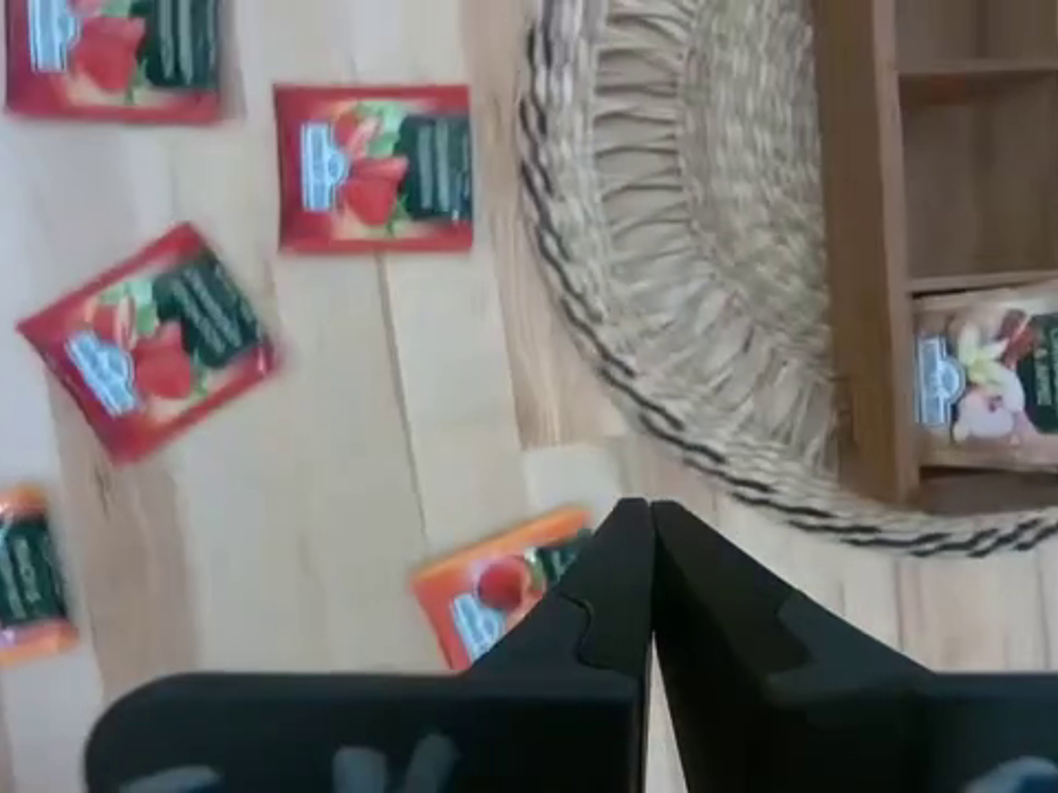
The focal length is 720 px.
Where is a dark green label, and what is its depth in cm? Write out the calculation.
Pixel: (433, 135)
Edge pixels: (433, 117), (433, 219)
Size in the image = 219 − 117 = 102 px
Physical size ≈ 4.0 cm
Depth = focal length × physical size ÷ size in the image = 720 × 4.0 ÷ 102 = 28.2 cm
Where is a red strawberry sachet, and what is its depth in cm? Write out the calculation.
Pixel: (153, 344)
Edge pixels: (72, 396), (236, 291)
Size in the image = √((236 − 72)² + (396 − 291)²) = 195 px
Physical size ≈ 7.3 cm
Depth = focal length × physical size ÷ size in the image = 720 × 7.3 ÷ 195 = 27.0 cm
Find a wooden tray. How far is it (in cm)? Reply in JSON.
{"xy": [946, 78], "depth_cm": 26.1}
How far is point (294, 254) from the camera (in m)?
0.283
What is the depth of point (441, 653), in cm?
29.7
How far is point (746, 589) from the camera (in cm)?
7.5
